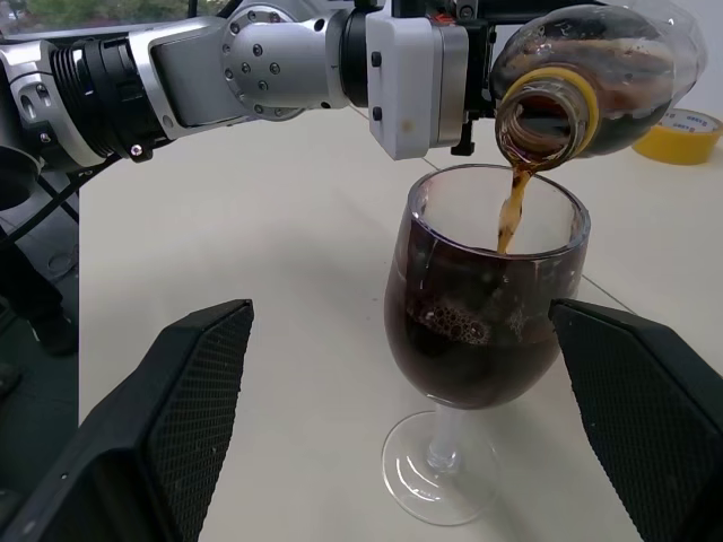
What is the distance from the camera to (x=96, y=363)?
1.059 ft

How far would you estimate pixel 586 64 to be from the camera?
132 millimetres

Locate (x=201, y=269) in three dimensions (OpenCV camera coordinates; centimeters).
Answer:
(-13.8, -0.1, 39.4)

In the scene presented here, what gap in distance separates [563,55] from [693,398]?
11.3 cm

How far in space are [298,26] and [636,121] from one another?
14.7 centimetres

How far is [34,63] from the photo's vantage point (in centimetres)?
21.0

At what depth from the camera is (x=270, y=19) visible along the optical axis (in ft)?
0.676

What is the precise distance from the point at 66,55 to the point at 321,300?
0.228 meters

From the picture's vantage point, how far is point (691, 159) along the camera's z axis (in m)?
0.505

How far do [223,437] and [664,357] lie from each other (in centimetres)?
7.7

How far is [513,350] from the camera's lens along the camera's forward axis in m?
0.151

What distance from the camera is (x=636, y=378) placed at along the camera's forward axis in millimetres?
72

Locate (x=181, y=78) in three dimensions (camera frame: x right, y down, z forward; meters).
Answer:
(-0.089, -0.098, 0.223)

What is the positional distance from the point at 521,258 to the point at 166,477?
0.113 metres

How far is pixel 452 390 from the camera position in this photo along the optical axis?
16.5 cm

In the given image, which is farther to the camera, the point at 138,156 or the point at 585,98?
the point at 138,156

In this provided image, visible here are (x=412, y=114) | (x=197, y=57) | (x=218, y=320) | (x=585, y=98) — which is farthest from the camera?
(x=197, y=57)

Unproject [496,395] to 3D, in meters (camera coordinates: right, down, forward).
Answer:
(0.052, 0.047, 0.163)

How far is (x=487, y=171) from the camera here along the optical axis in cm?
16.5

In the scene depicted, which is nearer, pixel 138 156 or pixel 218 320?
pixel 218 320

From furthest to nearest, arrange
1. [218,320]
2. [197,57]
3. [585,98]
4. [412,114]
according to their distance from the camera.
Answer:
[197,57], [412,114], [585,98], [218,320]

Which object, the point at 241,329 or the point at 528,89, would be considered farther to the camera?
the point at 528,89

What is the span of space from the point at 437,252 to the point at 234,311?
7.7 cm
